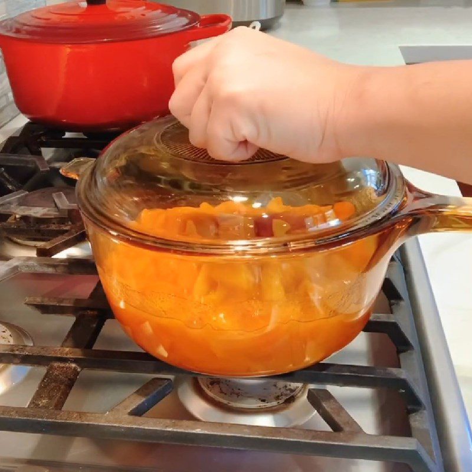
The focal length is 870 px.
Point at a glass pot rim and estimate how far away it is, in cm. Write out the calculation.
Pixel: (255, 244)
Edges: (82, 216), (392, 223)
Apparent size = sqrt((392 - 82)^2 + (223 - 216)^2) = 310 px
Real size ≈ 19.8 cm
Distance = focal length * real size / apparent size = 870 * 19.8 / 310 = 55.6 cm
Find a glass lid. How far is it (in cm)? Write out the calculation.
Pixel: (229, 194)
Edges: (80, 184), (396, 203)
Apparent size = sqrt((396 - 80)^2 + (203 - 184)^2) = 317 px
Real size ≈ 21.4 cm
Distance = focal length * real size / apparent size = 870 * 21.4 / 317 = 58.7 cm
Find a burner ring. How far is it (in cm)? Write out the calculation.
Pixel: (244, 415)
Edges: (179, 398), (314, 413)
Apparent size = sqrt((314 - 179)^2 + (413 - 398)^2) = 136 px
Real size ≈ 9.6 cm
Distance = focal length * real size / apparent size = 870 * 9.6 / 136 = 61.4 cm
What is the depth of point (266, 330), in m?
0.565
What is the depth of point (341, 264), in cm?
56.8
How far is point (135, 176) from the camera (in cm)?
61.3
